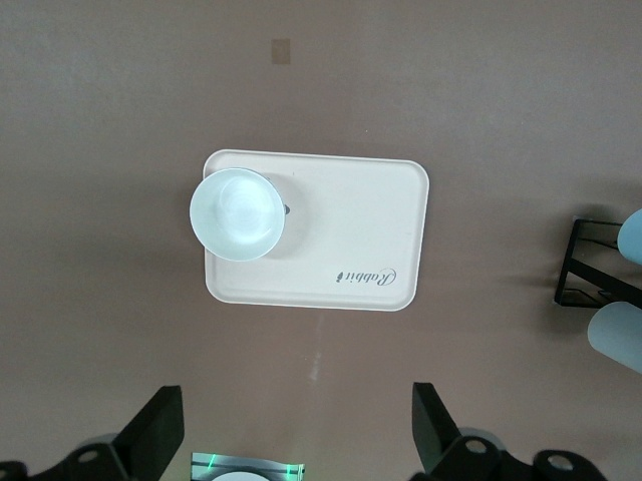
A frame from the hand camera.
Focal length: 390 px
depth of the point at (414, 356) (meters):
0.606
the point at (139, 49) camera depth (meters):
0.489
the point at (256, 104) distance to camera (meters):
0.508
depth of the point at (168, 162) (meters):
0.526
depth to the point at (377, 329) (meters):
0.593
camera-to-point at (334, 282) distance (meters):
0.571
